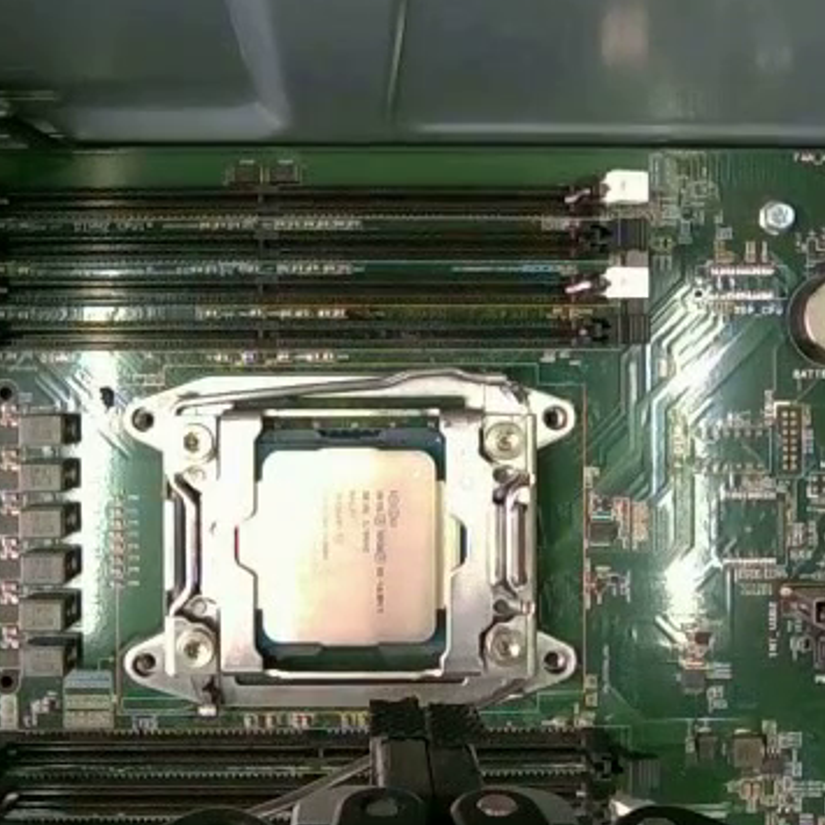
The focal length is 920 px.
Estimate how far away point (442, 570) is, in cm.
20.4
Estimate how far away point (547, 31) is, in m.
0.15
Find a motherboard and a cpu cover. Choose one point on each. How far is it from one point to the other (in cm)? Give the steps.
Motherboard: pixel (744, 489), depth ~ 21.2 cm
Cpu cover: pixel (347, 438), depth ~ 20.7 cm
Gap across the image ~ 9.3 cm
Depth gap = 21.2 - 20.7 = 0.5 cm
Total distance = sqrt(gap across the image**2 + depth gap**2) = sqrt(9.3**2 + 0.5**2) = 9.3 cm
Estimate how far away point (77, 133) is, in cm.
21.1
